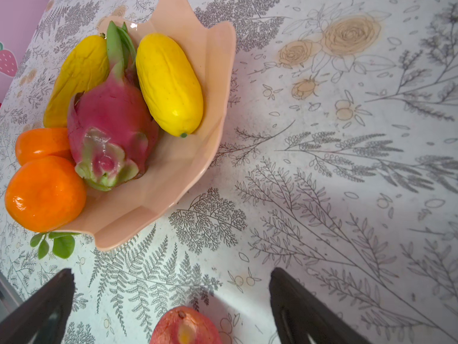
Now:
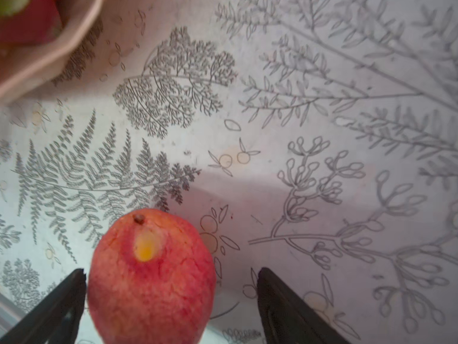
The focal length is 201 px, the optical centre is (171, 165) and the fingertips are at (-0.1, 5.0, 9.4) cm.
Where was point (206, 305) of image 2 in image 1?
out of view
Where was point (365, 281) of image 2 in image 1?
out of view
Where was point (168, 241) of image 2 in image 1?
[198, 334]
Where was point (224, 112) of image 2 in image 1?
[238, 247]
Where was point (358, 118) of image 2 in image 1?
[320, 272]
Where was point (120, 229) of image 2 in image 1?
[170, 320]
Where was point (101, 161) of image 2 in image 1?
[156, 260]
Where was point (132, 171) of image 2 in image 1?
[176, 272]
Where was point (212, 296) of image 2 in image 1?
out of view
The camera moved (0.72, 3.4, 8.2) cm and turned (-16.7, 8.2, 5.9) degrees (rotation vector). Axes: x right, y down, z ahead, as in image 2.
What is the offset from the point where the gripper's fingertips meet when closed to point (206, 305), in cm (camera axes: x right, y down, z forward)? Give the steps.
In image 1: out of view, so can't triangulate
Depth ≈ 8.0 cm
Right of the camera ≈ 1.4 cm
Down from the camera ≈ 5.2 cm
Offset = (right, down, depth) - fingertips = (1.4, 5.2, 8.0) - (-0.1, 5.0, 9.4) = (1.5, 0.2, -1.4) cm
Between the fingers? yes
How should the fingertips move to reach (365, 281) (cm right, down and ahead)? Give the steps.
In image 1: out of view, so can't triangulate
Depth ≈ 8.5 cm
Right of the camera ≈ 8.2 cm
Down from the camera ≈ 4.6 cm
Offset = (right, down, depth) - fingertips = (8.2, 4.6, 8.5) - (-0.1, 5.0, 9.4) = (8.3, -0.4, -0.9) cm
Between the fingers? no
